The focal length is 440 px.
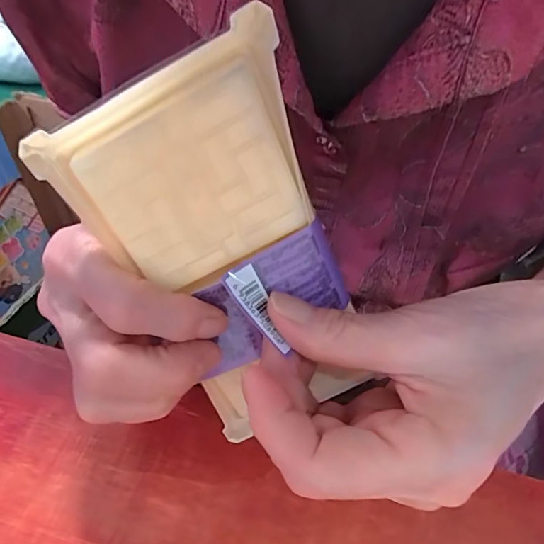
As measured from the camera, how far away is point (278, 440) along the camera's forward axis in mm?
119

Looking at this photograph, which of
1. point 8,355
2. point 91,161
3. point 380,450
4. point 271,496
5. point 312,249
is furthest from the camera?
point 8,355

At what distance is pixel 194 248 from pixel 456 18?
0.413 ft

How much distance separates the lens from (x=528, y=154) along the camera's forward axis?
0.234 metres

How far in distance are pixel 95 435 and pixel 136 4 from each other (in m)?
0.211

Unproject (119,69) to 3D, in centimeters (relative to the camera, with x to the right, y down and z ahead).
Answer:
(-8.0, -10.0, 24.8)

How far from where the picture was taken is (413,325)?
0.456 ft

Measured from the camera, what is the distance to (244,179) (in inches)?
5.72

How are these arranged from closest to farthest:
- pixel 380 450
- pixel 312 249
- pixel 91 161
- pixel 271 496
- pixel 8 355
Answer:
pixel 380 450 < pixel 91 161 < pixel 312 249 < pixel 271 496 < pixel 8 355

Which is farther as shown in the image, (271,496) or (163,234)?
(271,496)

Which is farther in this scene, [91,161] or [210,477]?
[210,477]

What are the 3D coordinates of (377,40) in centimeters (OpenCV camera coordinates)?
(4.4, -9.5, 21.2)

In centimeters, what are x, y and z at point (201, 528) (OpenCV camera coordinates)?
(-3.1, 11.4, 17.5)

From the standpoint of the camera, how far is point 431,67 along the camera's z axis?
18.7 cm

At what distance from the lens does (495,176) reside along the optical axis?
246 mm

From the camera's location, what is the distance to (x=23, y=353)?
23.8 cm

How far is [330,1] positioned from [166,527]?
23.4 cm

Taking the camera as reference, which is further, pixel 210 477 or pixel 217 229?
pixel 210 477

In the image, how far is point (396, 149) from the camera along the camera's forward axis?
0.254 meters

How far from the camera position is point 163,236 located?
14.9 cm

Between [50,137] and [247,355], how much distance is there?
0.098 metres

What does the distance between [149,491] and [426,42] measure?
0.713 feet

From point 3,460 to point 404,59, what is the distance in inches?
9.84
